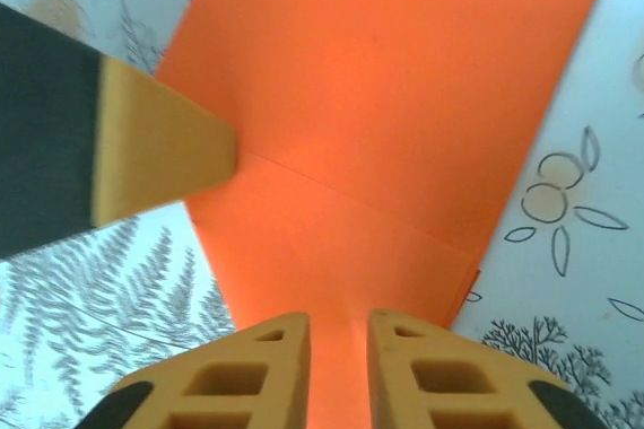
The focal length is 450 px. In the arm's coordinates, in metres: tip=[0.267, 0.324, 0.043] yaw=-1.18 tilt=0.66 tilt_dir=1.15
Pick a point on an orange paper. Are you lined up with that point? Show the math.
Orange paper: at (379, 45)
Where the gripper would land if lowered vertically: (387, 301)
Offset right in the image: about -0.001 m
Offset up in the image: about 0.068 m
Image right, in the arm's axes = (cos(yaw), sin(yaw)) = (cos(-1.18), sin(-1.18)) = (0.381, -0.925)
Image up, in the arm's axes = (-sin(yaw), cos(yaw)) = (0.925, 0.381)
Move = offset right * image right + offset up * image up = -0.001 * (0.381, -0.925) + 0.068 * (0.925, 0.381) = (0.063, 0.027) m
New position = tip + move = (0.267, 0.324) + (0.063, 0.027) = (0.330, 0.351) m
Distance to move = sqrt(0.063^2 + 0.027^2) = 0.069 m
Lined up (within 0.02 m)? 0.069 >= 0.02, so no
